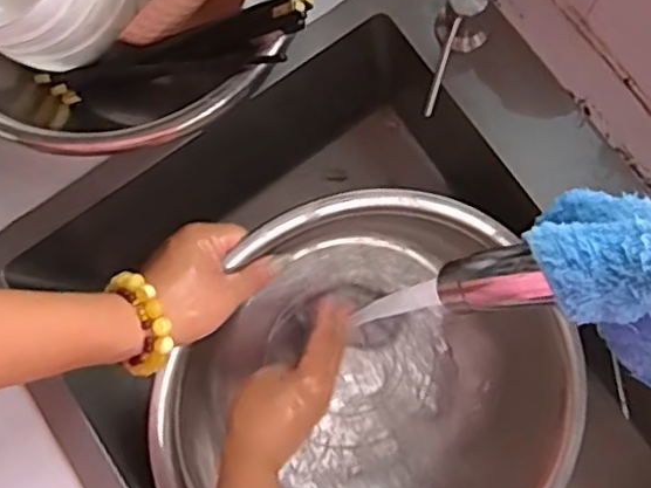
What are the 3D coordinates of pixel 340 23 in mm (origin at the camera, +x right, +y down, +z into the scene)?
(13, -176, 582)

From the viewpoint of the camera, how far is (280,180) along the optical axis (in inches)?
29.89

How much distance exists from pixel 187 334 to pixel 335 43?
0.807 feet

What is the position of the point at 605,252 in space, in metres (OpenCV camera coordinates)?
(0.090, 0.002, 0.233)

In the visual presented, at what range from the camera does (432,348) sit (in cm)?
71.1

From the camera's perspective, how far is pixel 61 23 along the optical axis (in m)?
0.51

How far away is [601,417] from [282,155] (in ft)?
1.25

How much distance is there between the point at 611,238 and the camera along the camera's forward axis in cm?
23.6

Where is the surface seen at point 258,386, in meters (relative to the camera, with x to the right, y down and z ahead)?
(-0.049, 0.107, 0.597)

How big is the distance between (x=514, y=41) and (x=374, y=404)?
0.37m

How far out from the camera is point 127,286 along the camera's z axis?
0.51m

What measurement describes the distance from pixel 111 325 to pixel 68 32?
20.1 centimetres

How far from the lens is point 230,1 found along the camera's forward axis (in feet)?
1.58

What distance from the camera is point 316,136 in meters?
0.71

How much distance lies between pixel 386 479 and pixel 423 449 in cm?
4.3

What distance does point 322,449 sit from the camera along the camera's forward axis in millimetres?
707

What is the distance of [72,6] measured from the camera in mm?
502
